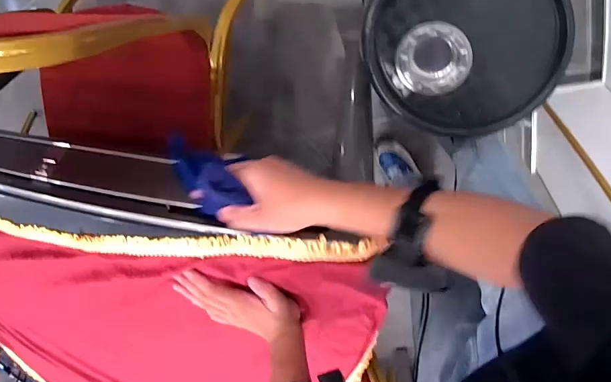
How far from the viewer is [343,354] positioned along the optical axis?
62.2 centimetres

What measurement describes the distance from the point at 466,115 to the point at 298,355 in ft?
1.695

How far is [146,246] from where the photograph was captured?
1.574 ft

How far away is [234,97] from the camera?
1029 mm

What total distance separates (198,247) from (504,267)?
0.332 meters

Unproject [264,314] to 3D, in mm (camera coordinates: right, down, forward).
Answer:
(-57, 157, 517)

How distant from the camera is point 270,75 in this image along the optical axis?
114.2cm

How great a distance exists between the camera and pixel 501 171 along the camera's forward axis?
0.719m

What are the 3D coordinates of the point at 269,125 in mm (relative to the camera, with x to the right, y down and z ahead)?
(-103, -178, 1146)

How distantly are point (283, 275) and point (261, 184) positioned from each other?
0.121 m

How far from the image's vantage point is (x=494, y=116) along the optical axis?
0.707 metres

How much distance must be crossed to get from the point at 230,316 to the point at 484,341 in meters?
0.371

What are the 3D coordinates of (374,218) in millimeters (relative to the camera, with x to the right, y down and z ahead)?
(77, 31, 463)

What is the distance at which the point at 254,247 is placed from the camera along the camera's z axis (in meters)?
0.469

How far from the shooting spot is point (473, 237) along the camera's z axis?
0.332m

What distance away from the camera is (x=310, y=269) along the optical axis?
477 mm

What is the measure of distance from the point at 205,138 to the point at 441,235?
1.735ft
